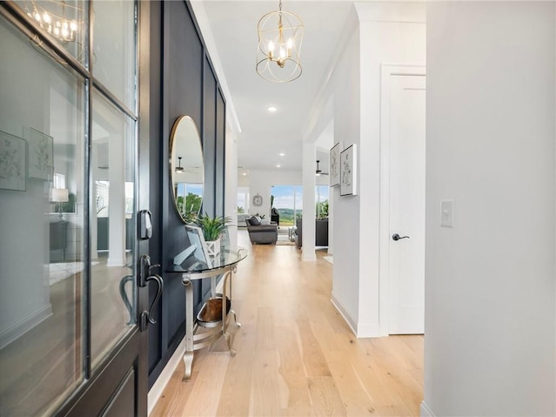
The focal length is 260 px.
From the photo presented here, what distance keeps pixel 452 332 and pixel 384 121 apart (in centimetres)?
177

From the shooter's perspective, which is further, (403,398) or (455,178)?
(403,398)

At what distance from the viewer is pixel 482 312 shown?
1005mm

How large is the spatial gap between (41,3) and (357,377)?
2283mm

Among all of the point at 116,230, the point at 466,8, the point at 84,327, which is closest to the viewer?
the point at 84,327

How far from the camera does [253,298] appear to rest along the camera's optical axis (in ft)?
10.7

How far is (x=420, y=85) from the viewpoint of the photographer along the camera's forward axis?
2.36 meters

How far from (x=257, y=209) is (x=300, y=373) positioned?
10.8 metres

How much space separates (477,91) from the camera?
1.03m

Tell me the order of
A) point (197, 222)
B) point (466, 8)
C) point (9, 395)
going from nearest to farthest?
1. point (9, 395)
2. point (466, 8)
3. point (197, 222)

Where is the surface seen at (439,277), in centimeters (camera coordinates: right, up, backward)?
(79, -34, -127)

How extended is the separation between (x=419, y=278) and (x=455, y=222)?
1.45 metres

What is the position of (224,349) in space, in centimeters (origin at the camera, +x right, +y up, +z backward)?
(-43, -114, -210)

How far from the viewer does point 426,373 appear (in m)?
1.39

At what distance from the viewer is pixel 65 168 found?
68cm

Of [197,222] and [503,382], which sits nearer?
[503,382]

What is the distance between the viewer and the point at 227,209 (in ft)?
15.1

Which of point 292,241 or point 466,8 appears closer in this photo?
point 466,8

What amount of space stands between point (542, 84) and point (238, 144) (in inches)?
279

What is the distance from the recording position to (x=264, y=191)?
1254cm

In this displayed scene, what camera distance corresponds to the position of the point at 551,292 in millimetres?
764

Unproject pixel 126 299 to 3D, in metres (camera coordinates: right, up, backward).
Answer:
(-0.55, -0.33, -0.95)

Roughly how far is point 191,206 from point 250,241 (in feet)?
21.6
